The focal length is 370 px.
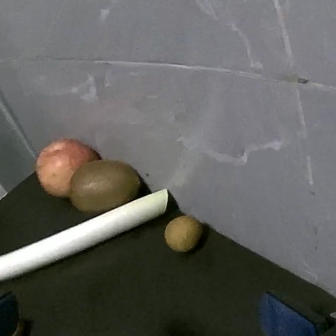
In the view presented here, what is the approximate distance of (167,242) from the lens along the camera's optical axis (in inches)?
10.89

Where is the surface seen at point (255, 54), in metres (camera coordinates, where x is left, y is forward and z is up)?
(-0.037, 0.150, 0.048)

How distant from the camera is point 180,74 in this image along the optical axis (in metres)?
0.198

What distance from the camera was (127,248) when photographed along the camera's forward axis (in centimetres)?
30.7

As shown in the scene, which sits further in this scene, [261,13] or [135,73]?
[135,73]

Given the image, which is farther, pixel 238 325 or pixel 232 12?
pixel 238 325

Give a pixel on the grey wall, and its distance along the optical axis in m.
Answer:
(284, 33), 0.131 m

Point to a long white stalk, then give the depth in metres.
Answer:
(55, 244), 0.309 metres

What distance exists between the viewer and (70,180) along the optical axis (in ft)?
1.119

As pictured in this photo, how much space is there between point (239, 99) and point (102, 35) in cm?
10.5

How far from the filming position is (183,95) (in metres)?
0.209

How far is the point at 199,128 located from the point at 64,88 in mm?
177

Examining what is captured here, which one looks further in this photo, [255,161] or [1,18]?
[1,18]

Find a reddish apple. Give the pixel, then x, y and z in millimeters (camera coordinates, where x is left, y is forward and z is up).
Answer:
(62,164), at (105, 361, 4)

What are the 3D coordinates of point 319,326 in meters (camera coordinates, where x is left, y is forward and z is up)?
(-0.042, 0.090, -0.042)

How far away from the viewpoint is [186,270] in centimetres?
27.0

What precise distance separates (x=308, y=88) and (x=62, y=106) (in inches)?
11.65

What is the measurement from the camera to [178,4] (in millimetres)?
161

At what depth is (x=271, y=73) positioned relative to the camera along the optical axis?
0.150m

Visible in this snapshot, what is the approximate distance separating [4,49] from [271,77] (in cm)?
35.5

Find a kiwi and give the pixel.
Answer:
(104, 186)
